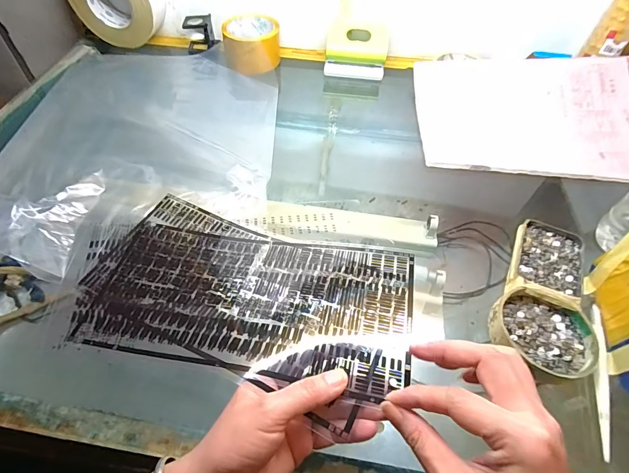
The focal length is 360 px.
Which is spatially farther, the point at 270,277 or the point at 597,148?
the point at 597,148

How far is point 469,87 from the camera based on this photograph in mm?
576

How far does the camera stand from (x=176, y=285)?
34.5 centimetres

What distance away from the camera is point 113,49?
638 mm

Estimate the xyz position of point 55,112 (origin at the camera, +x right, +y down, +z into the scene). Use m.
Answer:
(-0.373, -0.178, 0.492)

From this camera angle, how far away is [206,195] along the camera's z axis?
1.391 feet

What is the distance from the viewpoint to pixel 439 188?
84.3cm

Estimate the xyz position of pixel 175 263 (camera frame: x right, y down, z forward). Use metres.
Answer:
(-0.145, 0.028, 0.364)

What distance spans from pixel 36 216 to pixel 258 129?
0.957ft

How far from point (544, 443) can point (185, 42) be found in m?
0.769

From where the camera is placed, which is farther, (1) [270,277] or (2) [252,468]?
(1) [270,277]

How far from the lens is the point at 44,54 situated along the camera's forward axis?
75.6cm

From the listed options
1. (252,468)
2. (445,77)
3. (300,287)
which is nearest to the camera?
(252,468)

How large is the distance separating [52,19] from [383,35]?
2.280ft

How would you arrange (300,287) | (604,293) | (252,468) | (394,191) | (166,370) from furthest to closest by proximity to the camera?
1. (394,191)
2. (166,370)
3. (604,293)
4. (300,287)
5. (252,468)

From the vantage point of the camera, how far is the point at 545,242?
15.78 inches

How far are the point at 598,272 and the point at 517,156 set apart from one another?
19.2 cm

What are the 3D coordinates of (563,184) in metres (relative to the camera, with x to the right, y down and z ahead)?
(0.506, -0.107, 0.751)

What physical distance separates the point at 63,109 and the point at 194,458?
515 mm

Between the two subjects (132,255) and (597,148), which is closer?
(132,255)

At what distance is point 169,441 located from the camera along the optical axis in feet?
0.920

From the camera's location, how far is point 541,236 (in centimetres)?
40.5

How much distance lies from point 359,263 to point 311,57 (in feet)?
1.592
